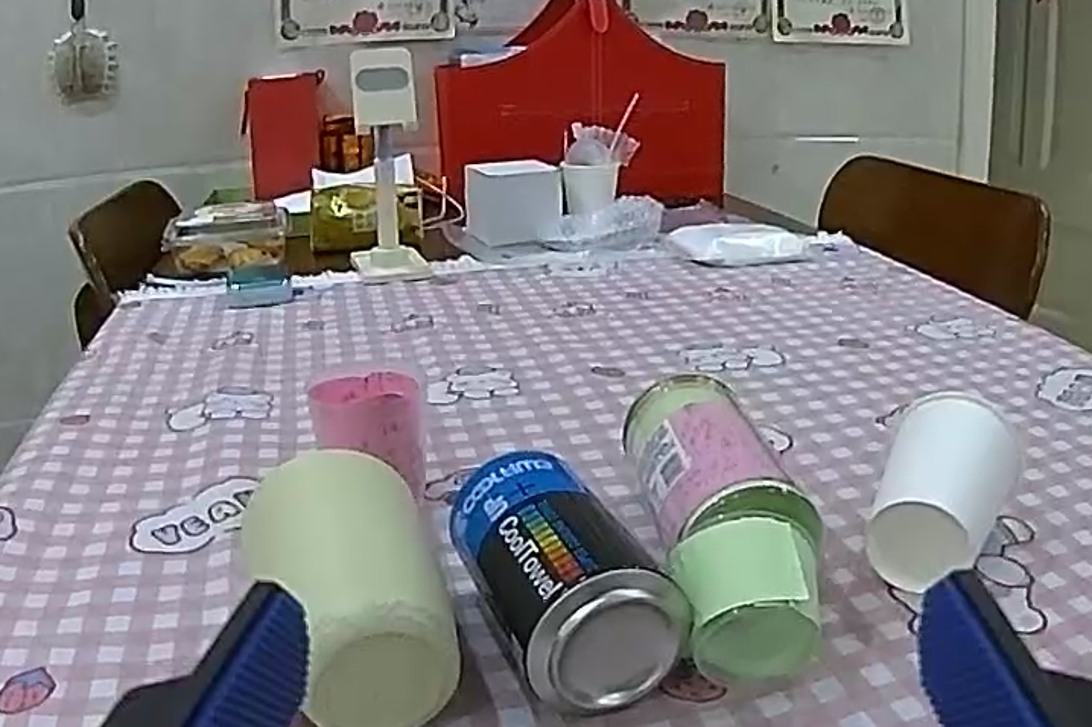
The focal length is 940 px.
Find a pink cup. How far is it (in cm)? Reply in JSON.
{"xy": [368, 412], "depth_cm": 45.9}
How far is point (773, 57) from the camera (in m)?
1.57
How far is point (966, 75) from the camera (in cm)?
169.8
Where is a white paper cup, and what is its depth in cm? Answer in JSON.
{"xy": [951, 475], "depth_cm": 40.5}
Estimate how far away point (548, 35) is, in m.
1.25
